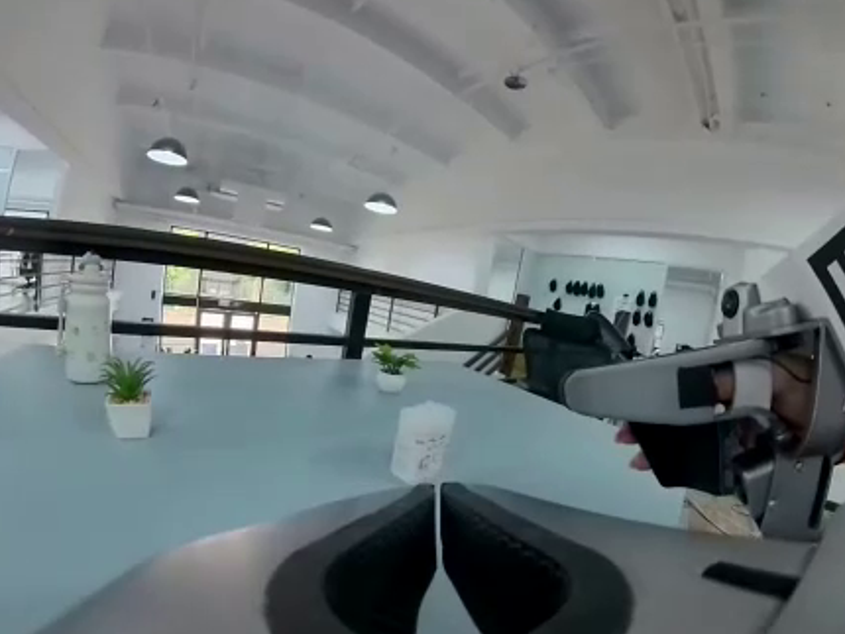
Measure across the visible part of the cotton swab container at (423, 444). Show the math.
Actual size ~ 5.6 cm
Edges: (396, 437), (444, 448)
Size in the image = sqrt((444 - 396)**2 + (448 - 437)**2) = 49 px
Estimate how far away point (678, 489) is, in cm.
36.5
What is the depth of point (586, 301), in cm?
469.6
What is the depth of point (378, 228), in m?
5.860
